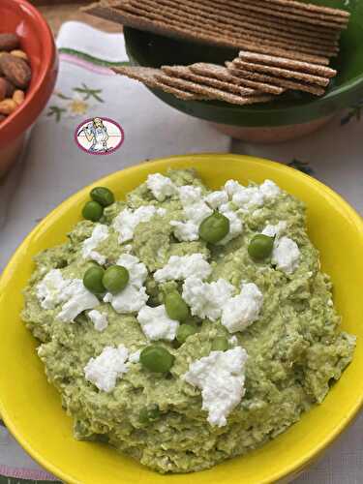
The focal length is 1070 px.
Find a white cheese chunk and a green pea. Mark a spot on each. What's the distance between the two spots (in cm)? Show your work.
White cheese chunk: pixel (219, 382), depth ~ 29.7 cm
Green pea: pixel (157, 359), depth ~ 30.2 cm
Difference across the image ~ 1.8 cm
Depth difference = 30.2 - 29.7 = 0.5 cm
Total distance = sqrt(difference across the image**2 + depth difference**2) = sqrt(1.8**2 + 0.5**2) = 1.9 cm
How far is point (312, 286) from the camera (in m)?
0.326
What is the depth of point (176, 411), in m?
0.304
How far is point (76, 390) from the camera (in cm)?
31.9
